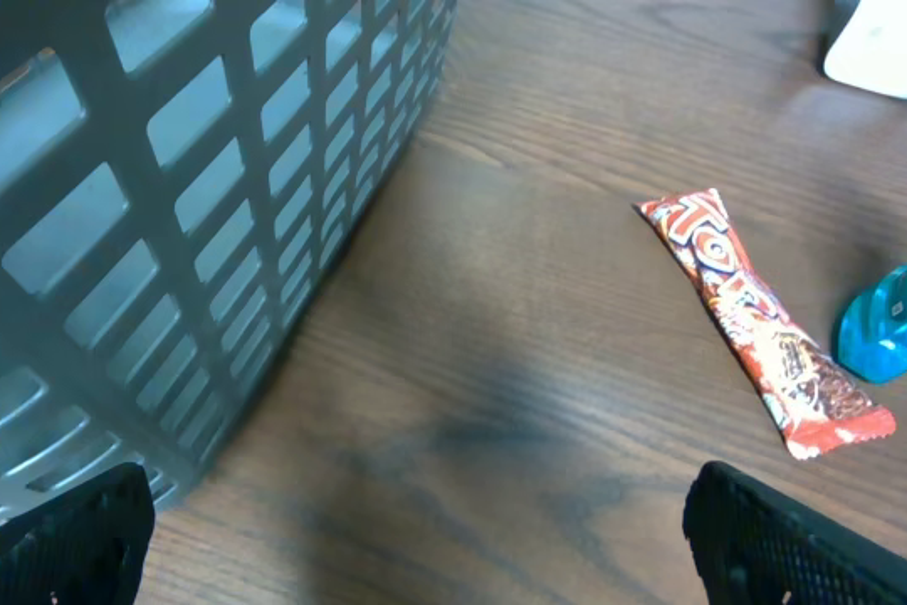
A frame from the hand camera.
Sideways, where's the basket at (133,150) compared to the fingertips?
57 mm to the left
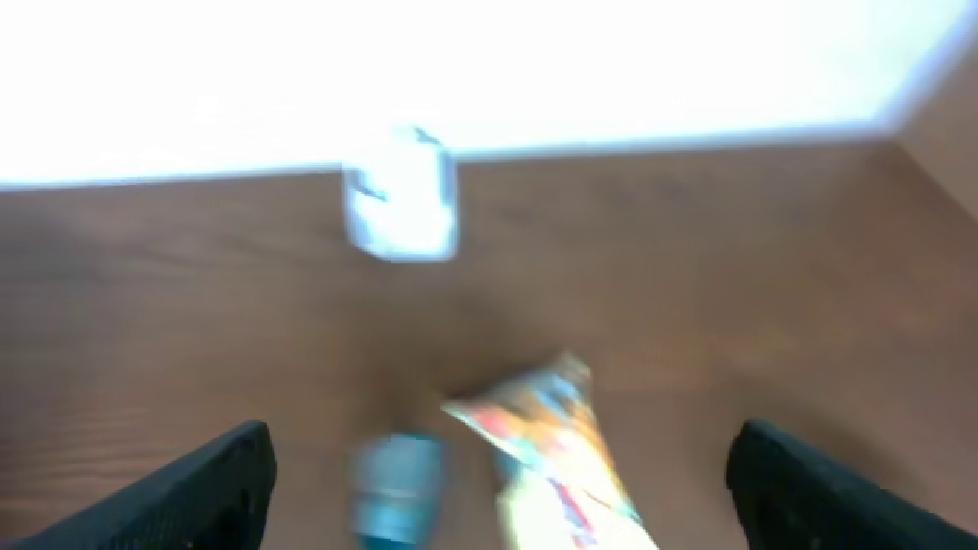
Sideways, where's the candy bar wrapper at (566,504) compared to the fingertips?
56 mm to the right
